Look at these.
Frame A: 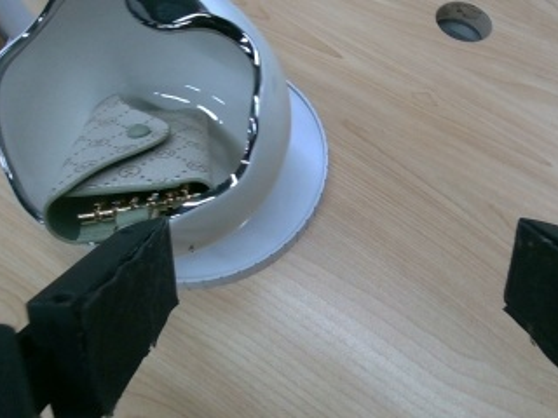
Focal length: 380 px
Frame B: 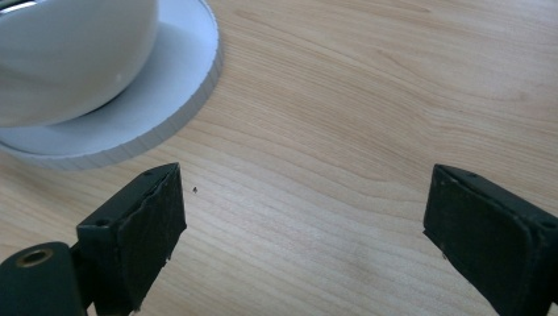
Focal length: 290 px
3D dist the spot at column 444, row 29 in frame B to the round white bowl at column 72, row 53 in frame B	24 cm
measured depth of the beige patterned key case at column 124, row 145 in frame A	17 cm
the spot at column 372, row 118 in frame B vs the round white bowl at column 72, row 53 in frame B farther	the spot at column 372, row 118 in frame B
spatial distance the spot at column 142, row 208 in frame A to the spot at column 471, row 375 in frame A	19 cm
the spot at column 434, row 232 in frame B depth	9 cm
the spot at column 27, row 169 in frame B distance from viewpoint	17 cm
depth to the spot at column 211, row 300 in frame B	14 cm
